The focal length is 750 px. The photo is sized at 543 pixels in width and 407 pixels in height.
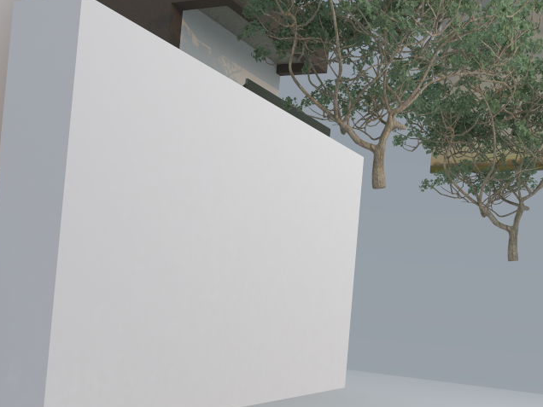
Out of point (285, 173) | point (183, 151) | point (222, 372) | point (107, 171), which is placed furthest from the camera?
point (285, 173)

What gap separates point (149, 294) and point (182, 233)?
1.65 feet

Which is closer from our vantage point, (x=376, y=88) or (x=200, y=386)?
(x=200, y=386)

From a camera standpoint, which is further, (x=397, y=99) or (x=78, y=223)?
(x=397, y=99)

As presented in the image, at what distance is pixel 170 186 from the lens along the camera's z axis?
4793mm

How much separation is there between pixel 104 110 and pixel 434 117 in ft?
41.4

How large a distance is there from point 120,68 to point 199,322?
176cm

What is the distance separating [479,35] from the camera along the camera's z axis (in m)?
10.3

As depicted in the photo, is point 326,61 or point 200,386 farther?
point 326,61

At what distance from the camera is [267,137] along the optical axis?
593 centimetres

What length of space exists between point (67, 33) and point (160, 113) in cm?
79

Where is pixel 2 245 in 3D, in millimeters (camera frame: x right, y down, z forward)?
(-1447, 229, 4110)

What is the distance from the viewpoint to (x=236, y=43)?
1344cm

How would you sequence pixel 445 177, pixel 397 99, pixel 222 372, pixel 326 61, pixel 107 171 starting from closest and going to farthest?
1. pixel 107 171
2. pixel 222 372
3. pixel 397 99
4. pixel 326 61
5. pixel 445 177

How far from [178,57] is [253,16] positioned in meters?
7.36

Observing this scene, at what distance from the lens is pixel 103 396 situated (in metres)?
4.24

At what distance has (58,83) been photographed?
4081mm

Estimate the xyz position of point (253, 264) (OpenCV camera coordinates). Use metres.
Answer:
(-0.14, 0.47, 5.76)

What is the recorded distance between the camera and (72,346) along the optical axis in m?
4.02

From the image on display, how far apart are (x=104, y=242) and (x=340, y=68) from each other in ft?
18.1

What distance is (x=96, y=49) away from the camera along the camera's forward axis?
4.19 metres

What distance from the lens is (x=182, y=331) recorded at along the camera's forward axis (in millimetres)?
4921

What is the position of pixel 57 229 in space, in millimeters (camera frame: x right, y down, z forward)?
(-1107, 135, 3947)
